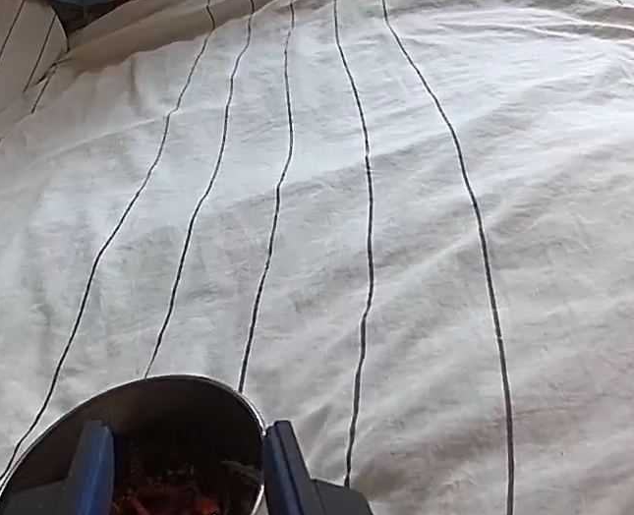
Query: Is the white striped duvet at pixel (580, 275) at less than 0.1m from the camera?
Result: no
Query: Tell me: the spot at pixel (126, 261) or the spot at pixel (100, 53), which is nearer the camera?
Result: the spot at pixel (126, 261)
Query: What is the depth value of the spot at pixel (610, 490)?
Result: 0.157m
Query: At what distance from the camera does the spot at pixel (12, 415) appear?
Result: 0.260m
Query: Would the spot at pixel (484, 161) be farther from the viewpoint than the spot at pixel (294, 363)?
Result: yes
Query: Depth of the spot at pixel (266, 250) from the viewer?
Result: 0.319m
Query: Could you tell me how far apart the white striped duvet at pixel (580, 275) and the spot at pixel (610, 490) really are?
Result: 0.098m
